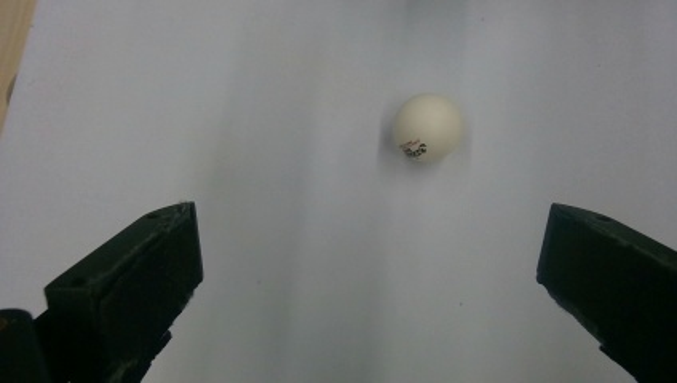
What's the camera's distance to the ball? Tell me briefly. I'd say 19.0 cm.
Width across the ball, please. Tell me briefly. Looks like 4.0 cm.
